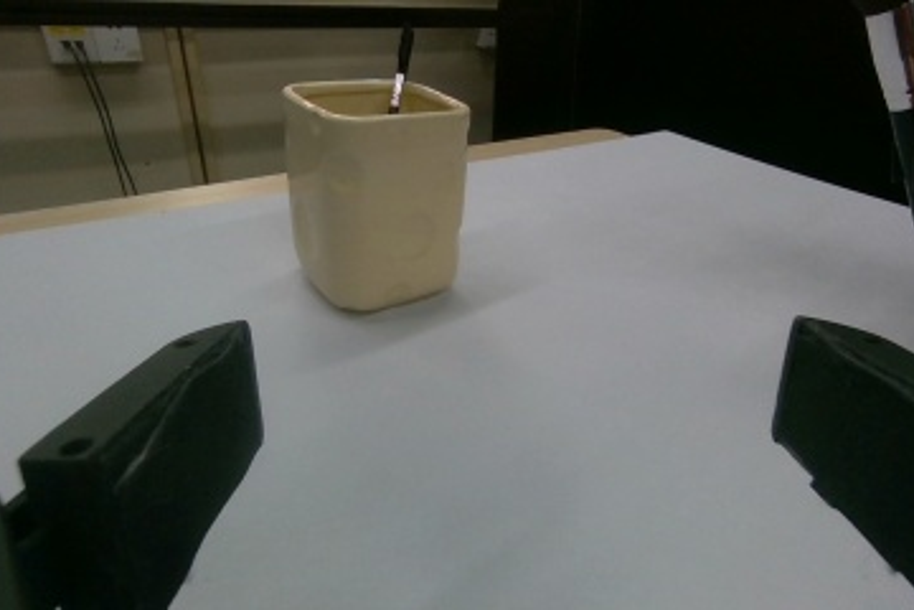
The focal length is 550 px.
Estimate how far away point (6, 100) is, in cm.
110.1
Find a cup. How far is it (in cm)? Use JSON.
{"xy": [374, 161], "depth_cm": 25.8}
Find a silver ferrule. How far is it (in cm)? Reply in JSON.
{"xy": [894, 29], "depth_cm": 26.1}
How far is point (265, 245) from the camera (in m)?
0.37
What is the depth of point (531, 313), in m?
0.33
